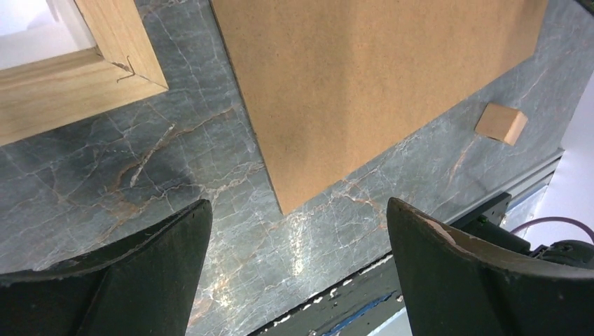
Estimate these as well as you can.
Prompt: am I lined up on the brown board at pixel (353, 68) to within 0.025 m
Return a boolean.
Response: false

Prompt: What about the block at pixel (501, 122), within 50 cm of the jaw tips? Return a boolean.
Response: true

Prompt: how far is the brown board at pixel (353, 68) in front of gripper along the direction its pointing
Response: approx. 7.5 cm

